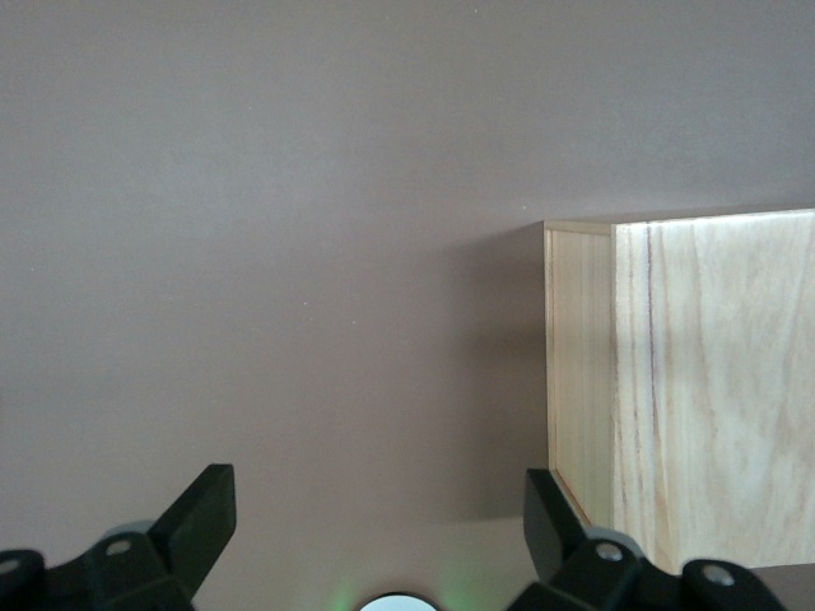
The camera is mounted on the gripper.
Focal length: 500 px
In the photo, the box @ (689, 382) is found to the right of the gripper.
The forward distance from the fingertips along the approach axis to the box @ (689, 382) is 27.5cm.
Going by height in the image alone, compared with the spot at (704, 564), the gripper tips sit higher.
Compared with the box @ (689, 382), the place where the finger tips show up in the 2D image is lower.
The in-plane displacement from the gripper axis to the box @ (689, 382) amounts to 25.9cm right and 2.6cm down.
